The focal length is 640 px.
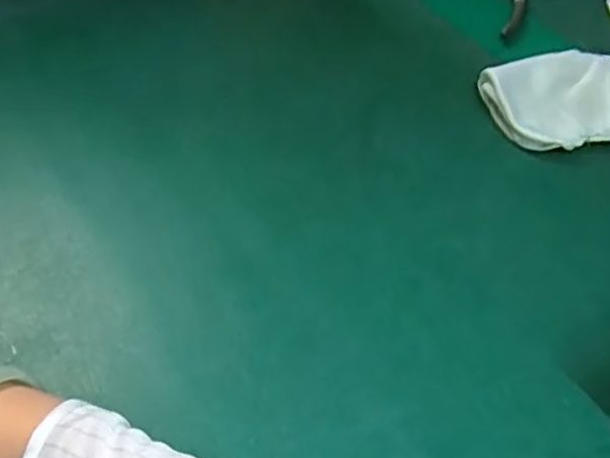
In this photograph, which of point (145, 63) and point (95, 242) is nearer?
point (95, 242)

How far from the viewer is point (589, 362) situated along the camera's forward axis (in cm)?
39.0

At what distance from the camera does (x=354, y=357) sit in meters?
0.38

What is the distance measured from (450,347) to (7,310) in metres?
0.26

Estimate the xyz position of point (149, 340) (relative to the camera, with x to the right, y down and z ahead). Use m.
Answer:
(-0.091, 0.066, 0.366)

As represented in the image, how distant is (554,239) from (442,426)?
15.7 centimetres

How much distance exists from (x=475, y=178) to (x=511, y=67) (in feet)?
0.35

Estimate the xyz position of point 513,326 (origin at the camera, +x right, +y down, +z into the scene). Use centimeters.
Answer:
(12.6, 5.9, 39.9)

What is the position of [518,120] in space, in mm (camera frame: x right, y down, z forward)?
(157, -80, 488)

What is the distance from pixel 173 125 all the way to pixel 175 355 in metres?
0.18

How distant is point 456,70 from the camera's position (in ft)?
1.75

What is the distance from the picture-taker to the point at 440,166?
1.560ft

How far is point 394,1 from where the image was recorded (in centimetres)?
59.0

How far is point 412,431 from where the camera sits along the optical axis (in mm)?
352

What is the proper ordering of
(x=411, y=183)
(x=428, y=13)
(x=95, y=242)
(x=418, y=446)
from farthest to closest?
(x=428, y=13)
(x=411, y=183)
(x=95, y=242)
(x=418, y=446)

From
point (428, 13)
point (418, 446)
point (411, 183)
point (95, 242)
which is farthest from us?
point (428, 13)

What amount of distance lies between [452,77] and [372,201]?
0.15 meters

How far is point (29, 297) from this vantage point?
0.36 meters

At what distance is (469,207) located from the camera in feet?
1.49

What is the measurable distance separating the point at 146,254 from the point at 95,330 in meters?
0.06

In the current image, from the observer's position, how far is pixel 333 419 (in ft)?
1.15

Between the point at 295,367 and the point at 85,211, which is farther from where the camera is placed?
the point at 85,211

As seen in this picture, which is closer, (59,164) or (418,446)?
(418,446)
